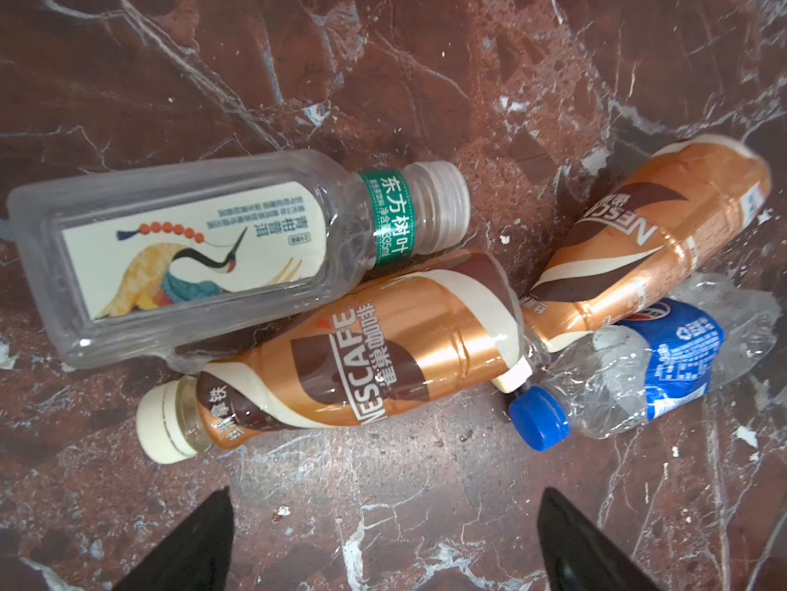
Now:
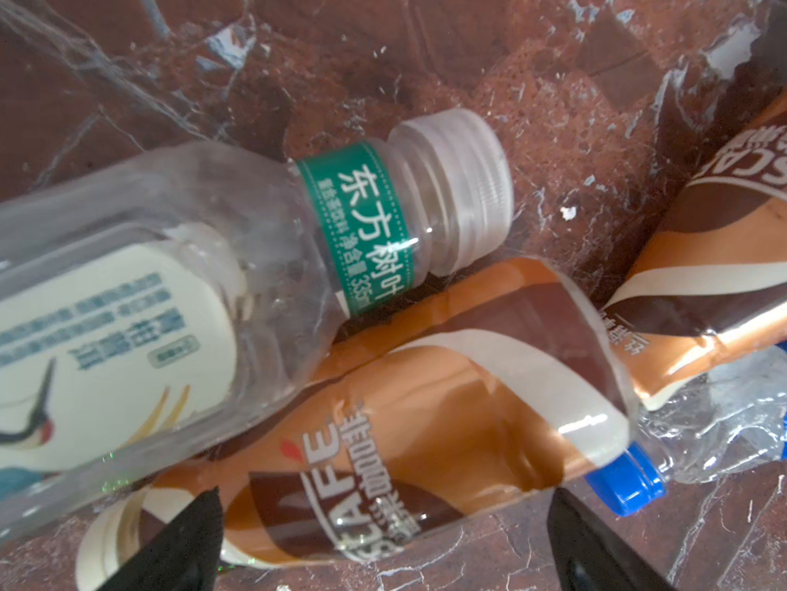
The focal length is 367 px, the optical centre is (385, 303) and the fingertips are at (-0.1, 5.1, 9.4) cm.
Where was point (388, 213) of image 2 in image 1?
[405, 200]
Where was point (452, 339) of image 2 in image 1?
[428, 273]
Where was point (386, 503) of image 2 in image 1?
[379, 353]
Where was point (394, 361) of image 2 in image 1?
[395, 283]
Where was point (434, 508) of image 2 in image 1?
[407, 363]
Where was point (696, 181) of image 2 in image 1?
[576, 222]
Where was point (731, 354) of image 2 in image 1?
[595, 316]
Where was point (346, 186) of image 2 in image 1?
[384, 184]
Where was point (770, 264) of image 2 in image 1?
[609, 260]
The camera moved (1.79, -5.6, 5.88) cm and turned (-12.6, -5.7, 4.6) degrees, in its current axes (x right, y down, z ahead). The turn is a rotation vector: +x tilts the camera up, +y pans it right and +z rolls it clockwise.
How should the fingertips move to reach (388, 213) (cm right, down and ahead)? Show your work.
Same point in image 1: (405, 200)
Lens distortion: small
With the camera's turn undone = (405, 200) rotated by (12.6, 5.7, -4.6) degrees = (433, 101)
Disparity in y = 101 - 213 = -112 px
Pixels from centre = 101 - 303 = -202 px
Depth = (focal length * move down - pixels from centre * move ahead) / disparity = (367 * (-5.6) - (-202) * 5.88) / (-112) = (-2055.2 - (-1187.76)) / (-112) = -867.44 / (-112) = 7.7 cm
Right of the camera = (x - centre x) * depth / focal length = (388 - 385) * 7.7 / 367 = 0.1 cm
Down from the camera = (y - centre y) * depth / focal length = (213 - 303) * 7.7 / 367 = -1.9 cm
From the fingertips = (right, down, depth) - fingertips = (0.1, -1.9, 7.7) - (-0.1, 5.1, 9.4) = (0.2, -7.0, -1.7) cm
If I closed now, would that point be between the fingertips? no
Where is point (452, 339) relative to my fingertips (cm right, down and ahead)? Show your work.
Same point in image 1: (428, 273)
Lens distortion: small
With the camera's turn undone = (428, 273) rotated by (12.6, 5.7, -4.6) degrees = (462, 182)
Disparity in y = 182 - 339 = -157 px
Pixels from centre = 182 - 303 = -121 px
Depth = (focal length * move down - pixels from centre * move ahead) / disparity = (367 * (-5.6) - (-121) * 5.88) / (-157) = (-2055.2 - (-711.48)) / (-157) = -1343.72 / (-157) = 8.6 cm
Right of the camera = (x - centre x) * depth / focal length = (452 - 385) * 8.6 / 367 = 1.6 cm
Down from the camera = (y - centre y) * depth / focal length = (339 - 303) * 8.6 / 367 = 0.8 cm
From the fingertips = (right, down, depth) - fingertips = (1.6, 0.8, 8.6) - (-0.1, 5.1, 9.4) = (1.7, -4.3, -0.8) cm
If I closed now, would that point be between the fingertips? no
